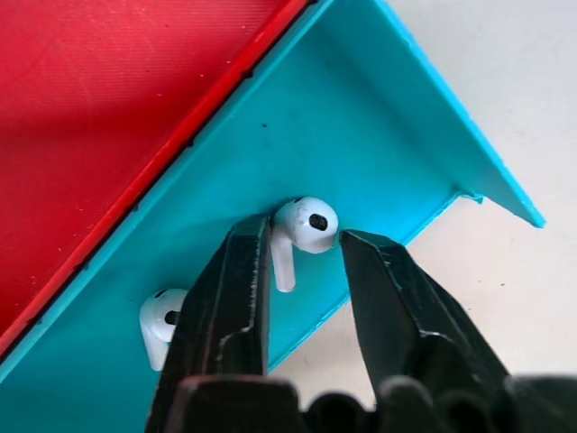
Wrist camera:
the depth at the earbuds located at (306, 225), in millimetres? 91 mm
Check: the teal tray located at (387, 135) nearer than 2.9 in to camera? Nope
